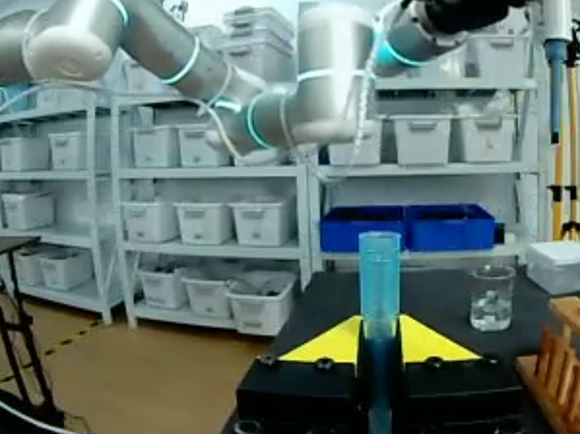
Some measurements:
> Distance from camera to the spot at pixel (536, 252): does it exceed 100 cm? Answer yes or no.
No.
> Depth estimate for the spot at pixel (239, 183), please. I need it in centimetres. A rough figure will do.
259 cm.
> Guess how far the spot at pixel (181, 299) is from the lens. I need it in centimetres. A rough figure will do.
238 cm.
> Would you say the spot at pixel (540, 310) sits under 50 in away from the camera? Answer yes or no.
Yes.
